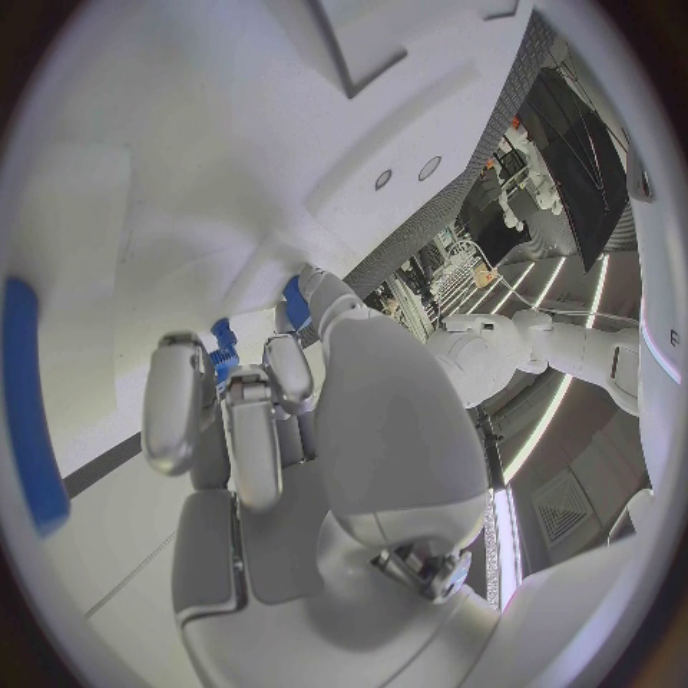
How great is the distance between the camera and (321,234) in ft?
0.375

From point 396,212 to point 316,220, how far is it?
0.097 metres

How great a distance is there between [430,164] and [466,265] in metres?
3.789

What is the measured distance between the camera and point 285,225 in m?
0.087

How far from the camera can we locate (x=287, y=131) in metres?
0.046

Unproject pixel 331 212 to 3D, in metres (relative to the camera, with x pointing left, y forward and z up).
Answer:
(0.003, 0.102, 0.060)

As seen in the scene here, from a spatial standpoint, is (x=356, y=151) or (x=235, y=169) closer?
(x=235, y=169)

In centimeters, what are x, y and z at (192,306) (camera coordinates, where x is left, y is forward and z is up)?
(7.3, 8.2, 1.6)

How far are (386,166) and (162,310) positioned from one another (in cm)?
12.9

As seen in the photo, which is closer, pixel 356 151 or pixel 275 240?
pixel 356 151

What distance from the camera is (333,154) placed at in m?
0.065

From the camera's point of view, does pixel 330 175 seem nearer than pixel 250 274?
Yes

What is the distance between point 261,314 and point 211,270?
0.079 meters

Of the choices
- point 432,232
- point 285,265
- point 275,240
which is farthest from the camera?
point 432,232

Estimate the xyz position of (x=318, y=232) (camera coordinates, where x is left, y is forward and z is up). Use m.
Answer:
(0.011, 0.111, 0.054)

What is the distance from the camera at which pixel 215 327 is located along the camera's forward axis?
0.375 feet

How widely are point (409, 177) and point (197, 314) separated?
155mm

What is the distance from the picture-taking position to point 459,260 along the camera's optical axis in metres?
2.943

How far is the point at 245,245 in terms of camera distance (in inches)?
3.08

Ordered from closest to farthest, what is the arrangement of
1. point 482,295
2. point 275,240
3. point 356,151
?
1. point 356,151
2. point 275,240
3. point 482,295

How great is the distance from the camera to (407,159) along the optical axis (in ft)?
0.310

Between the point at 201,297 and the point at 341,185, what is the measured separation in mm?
84

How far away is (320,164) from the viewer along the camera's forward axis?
6.6cm
